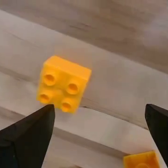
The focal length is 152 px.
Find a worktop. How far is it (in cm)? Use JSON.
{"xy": [159, 61], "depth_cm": 10.6}
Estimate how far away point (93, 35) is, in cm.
10.4
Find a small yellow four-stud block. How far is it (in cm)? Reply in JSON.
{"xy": [62, 84], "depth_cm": 9.9}
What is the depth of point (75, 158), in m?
0.165
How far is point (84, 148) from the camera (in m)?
0.157
